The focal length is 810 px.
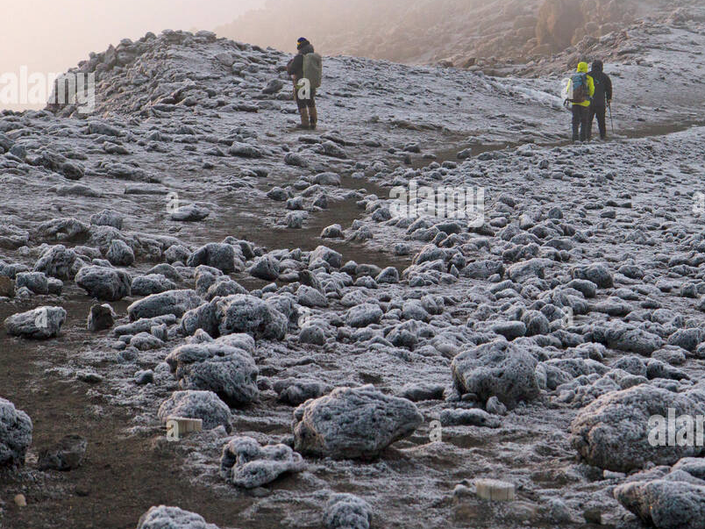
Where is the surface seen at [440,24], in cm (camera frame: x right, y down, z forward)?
(814, -2222, 7359)

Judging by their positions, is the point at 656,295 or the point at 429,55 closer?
the point at 656,295

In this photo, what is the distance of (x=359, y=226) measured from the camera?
11072 millimetres

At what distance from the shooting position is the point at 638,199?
554 inches

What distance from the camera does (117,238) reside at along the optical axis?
29.7 feet

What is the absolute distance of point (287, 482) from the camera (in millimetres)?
4235

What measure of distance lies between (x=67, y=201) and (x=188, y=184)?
237 cm

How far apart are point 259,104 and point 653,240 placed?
11.8m

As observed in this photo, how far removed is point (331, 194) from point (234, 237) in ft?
11.5

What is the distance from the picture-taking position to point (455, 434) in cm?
494

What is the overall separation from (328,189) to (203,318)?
25.2 feet

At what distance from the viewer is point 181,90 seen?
20.8 metres

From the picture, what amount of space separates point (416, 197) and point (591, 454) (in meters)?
9.11

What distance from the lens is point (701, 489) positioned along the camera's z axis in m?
3.60

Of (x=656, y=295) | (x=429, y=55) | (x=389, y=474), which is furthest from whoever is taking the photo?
(x=429, y=55)

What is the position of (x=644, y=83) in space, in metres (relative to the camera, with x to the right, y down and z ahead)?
(11.73, -7.27, 31.24)

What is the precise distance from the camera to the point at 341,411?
4592 millimetres

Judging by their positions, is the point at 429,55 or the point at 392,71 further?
the point at 429,55

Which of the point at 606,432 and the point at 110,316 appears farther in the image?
the point at 110,316

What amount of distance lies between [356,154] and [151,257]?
339 inches

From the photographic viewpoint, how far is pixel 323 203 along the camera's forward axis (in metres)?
12.7

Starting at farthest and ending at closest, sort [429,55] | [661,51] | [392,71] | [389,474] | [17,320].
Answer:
[429,55]
[661,51]
[392,71]
[17,320]
[389,474]

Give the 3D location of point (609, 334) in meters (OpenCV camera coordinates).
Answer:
(2.14, 0.59, 6.56)
